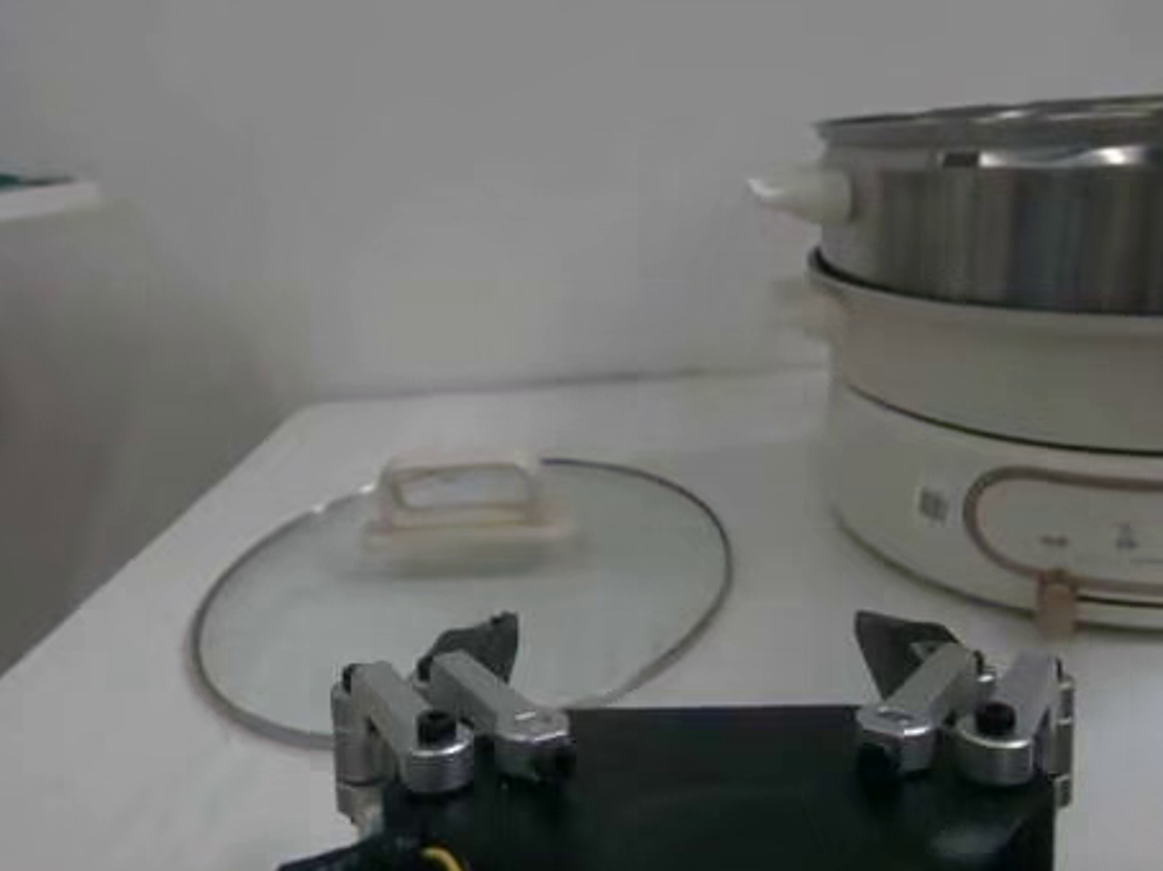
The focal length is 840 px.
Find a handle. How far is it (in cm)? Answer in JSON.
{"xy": [805, 190], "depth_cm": 40.7}
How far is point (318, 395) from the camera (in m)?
0.796
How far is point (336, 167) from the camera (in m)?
0.724
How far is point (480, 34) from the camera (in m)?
0.685
